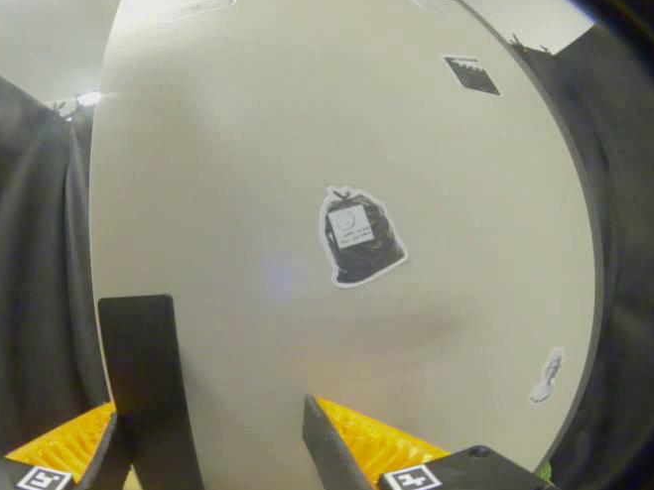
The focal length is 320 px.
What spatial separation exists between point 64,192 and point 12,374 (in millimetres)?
615

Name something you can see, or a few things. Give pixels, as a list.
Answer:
- trash-bag sticker (360, 237)
- small pale sticker (548, 375)
- dark square marker (472, 74)
- shoe cabinet door (337, 200)
- door handle (154, 408)

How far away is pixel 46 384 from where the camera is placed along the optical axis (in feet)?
1.616

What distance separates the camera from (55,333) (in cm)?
57.7

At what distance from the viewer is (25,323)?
0.494m

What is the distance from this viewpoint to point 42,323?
54.6cm

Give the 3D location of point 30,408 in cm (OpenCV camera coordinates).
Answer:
(-65.2, 43.5, 41.6)

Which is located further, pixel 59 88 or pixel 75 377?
pixel 59 88

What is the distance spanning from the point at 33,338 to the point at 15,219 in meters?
0.356

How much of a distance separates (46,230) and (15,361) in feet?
1.363

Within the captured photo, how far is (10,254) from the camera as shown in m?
0.496

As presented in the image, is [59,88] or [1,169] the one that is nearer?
[1,169]

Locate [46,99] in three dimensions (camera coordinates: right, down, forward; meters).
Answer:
(-0.849, -0.598, 0.662)

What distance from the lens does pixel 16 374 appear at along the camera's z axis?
419 millimetres

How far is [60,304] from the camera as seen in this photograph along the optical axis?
62.1 centimetres

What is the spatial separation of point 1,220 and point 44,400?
0.533m

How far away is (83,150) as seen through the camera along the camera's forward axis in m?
0.742
